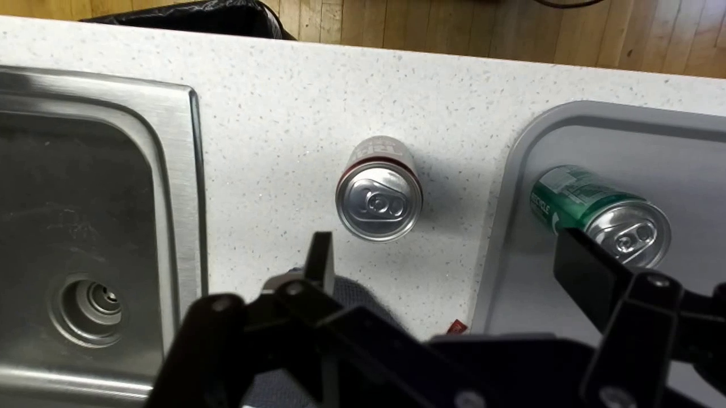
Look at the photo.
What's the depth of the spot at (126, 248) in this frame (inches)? 17.2 inches
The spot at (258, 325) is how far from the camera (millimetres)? 111 millimetres
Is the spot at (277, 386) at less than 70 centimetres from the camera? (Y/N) Y
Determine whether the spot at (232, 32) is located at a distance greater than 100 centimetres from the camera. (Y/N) N
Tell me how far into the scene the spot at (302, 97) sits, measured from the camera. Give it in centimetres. 34.2 centimetres
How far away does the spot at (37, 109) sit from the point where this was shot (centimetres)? 36.2 centimetres
